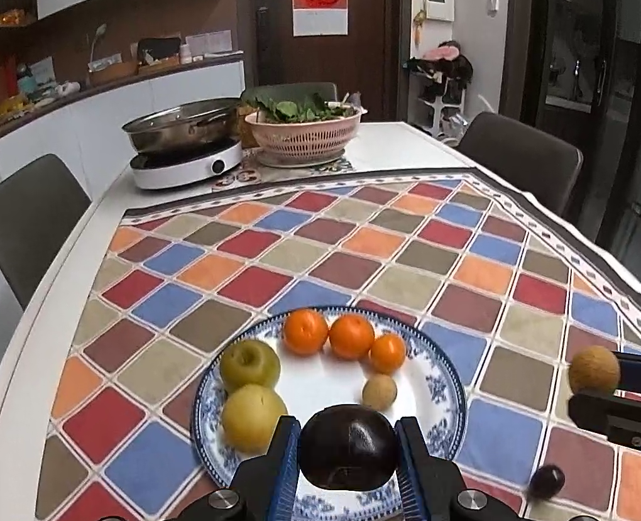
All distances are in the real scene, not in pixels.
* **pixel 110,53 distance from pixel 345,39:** 1.366 m.
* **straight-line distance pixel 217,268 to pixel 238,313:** 0.102 m.
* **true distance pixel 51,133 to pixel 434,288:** 1.709 m.
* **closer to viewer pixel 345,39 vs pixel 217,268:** Pixel 217,268.
